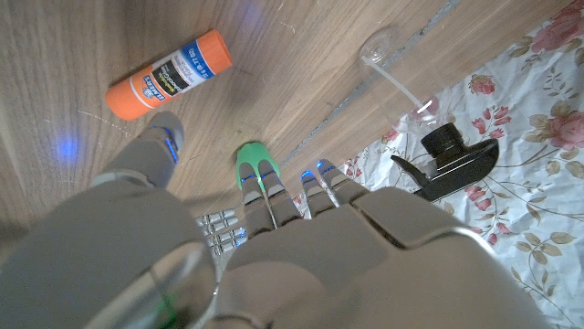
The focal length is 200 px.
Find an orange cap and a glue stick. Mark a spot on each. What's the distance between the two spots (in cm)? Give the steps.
Orange cap: pixel (213, 50), depth ~ 15.8 cm
Glue stick: pixel (192, 65), depth ~ 16.0 cm
Difference in the image plane ~ 2.0 cm
Depth difference = 16.0 - 15.8 = 0.2 cm
Distance = sqrt(difference in the image plane**2 + depth difference**2) = sqrt(2.0**2 + 0.2**2) = 2.0 cm
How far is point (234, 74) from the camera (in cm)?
21.1
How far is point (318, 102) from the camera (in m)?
0.307
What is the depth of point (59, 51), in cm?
14.3
